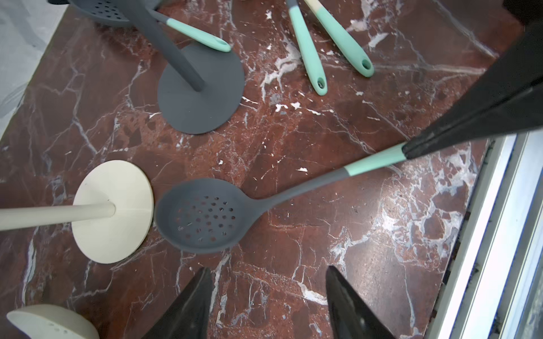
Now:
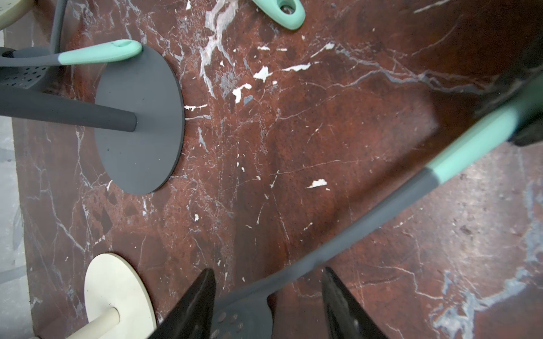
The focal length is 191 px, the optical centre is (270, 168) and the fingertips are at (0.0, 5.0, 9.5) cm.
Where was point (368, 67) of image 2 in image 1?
[343, 128]
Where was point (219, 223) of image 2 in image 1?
[236, 170]
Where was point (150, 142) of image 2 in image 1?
[207, 104]
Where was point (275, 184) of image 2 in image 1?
[280, 162]
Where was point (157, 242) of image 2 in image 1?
[180, 168]
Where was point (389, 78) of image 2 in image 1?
[349, 137]
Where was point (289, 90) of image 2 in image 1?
[306, 120]
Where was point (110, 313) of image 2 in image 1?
[106, 206]
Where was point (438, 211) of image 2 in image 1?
[349, 200]
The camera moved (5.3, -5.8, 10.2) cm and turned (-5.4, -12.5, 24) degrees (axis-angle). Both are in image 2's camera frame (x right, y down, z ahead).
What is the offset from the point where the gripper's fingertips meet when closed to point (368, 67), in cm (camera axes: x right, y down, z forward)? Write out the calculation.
In image 1: (343, 128)
Lens distortion: small
With the camera's turn undone = (343, 128) rotated by (5.4, 12.5, -24) degrees = (367, 64)
Disparity in y = 64 − 67 = -3 px, too small to triangulate
Depth ≈ 11.1 cm
Right of the camera ≈ 5.7 cm
Down from the camera ≈ -5.5 cm
From the fingertips = (right, down, depth) − fingertips = (5.7, -5.5, 11.1) − (0.0, 5.0, 9.5) = (5.7, -10.5, 1.6) cm
Is that point where the fingertips would close? no
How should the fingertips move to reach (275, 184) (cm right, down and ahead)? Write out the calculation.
In image 1: (280, 162)
Lens distortion: small
With the camera's turn undone = (280, 162) rotated by (5.4, 12.5, -24) degrees = (315, 131)
Disparity in y = 131 − 184 = -53 px
Pixels from centre = 131 − 168 = -37 px
Depth = (focal length × move down − pixels from centre × move ahead) ÷ disparity = (191 × (-5.8) − (-37) × 10.2) ÷ (-53) = (-1107.8 − (-377.4)) ÷ (-53) = -730.4 ÷ (-53) = 13.8 cm
Right of the camera = (x − centre x) × depth ÷ focal length = (275 − 270) × 13.8 ÷ 191 = 0.4 cm
Down from the camera = (y − centre y) × depth ÷ focal length = (184 − 168) × 13.8 ÷ 191 = 1.2 cm
From the fingertips = (right, down, depth) − fingertips = (0.4, 1.2, 13.8) − (0.0, 5.0, 9.5) = (0.4, -3.8, 4.3) cm
Is that point where the fingertips would close? no
